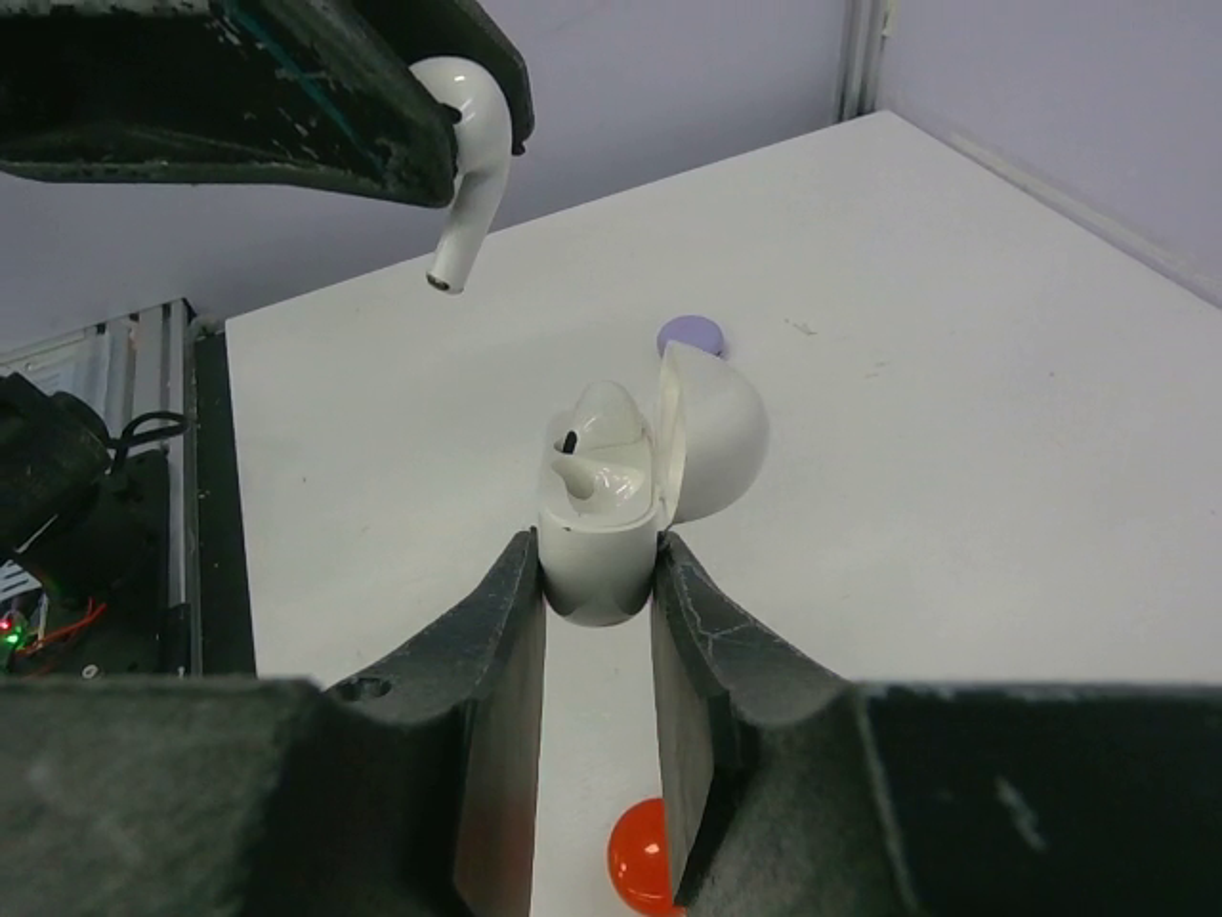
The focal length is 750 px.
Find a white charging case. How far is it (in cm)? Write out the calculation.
Pixel: (621, 478)
Endpoints: (544, 573), (730, 367)
Span in pixels = √((730 - 544)² + (573 - 367)²) = 278 px
Real span ≈ 4.7 cm
Distance from the camera = focal length · real span / span in pixels = 750 · 4.7 / 278 = 12.7 cm
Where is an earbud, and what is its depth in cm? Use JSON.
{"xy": [461, 85], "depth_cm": 10.0}
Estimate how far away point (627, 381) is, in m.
0.55
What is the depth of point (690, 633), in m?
0.09
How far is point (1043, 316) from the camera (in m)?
0.55
